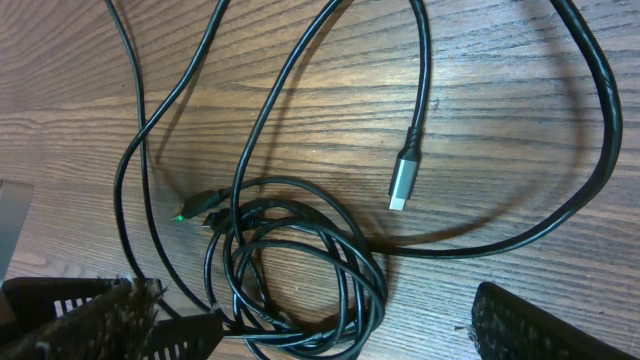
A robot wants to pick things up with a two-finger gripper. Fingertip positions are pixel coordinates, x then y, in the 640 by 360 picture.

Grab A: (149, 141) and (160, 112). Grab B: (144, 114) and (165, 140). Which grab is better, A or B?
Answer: B

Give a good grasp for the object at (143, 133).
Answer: [[159, 93], [181, 120]]

